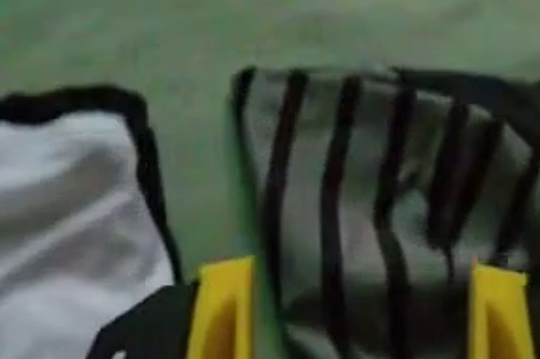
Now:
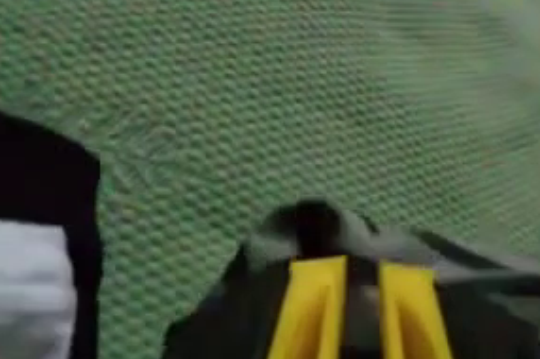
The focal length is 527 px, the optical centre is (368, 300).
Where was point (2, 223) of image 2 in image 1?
[81, 113]
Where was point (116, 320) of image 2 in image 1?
[181, 191]
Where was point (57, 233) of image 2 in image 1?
[116, 116]
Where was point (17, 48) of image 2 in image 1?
[87, 72]
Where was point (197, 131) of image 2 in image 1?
[210, 79]
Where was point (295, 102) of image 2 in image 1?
[272, 44]
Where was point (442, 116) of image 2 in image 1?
[391, 17]
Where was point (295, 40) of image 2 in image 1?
[263, 8]
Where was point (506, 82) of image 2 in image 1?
out of view
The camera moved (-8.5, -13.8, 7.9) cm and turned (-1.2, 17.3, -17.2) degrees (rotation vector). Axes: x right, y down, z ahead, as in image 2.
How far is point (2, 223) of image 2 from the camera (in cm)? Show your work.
In image 1: (81, 113)
Lens distortion: too large to triangulate
Depth ≈ 12.6 cm
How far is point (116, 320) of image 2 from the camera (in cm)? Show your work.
In image 1: (181, 191)
Lens distortion: too large to triangulate
Depth ≈ 21.2 cm
